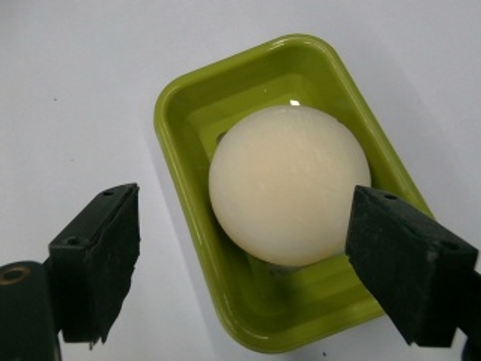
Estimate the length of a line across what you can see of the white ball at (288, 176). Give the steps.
True size ≈ 6.5 cm
Edges: (256, 257), (315, 110)
Size in the image = √((315 - 256)² + (257 - 110)²) = 158 px
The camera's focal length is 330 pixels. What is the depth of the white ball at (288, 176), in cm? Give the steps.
Distance = focal length · true size / size in the image = 330 · 6.5 / 158 = 13.6 cm
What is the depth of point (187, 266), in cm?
16.8
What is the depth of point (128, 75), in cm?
20.8
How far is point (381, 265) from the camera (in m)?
0.079
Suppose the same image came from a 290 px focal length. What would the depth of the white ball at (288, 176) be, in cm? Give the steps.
Distance = focal length · true size / size in the image = 290 · 6.5 / 158 = 11.9 cm
